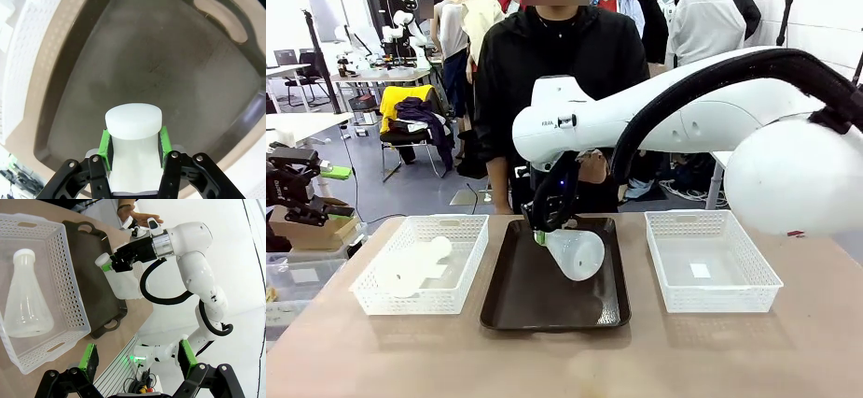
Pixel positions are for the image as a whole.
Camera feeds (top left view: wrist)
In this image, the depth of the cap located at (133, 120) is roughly 0.125 meters.
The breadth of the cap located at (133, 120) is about 0.050 meters.
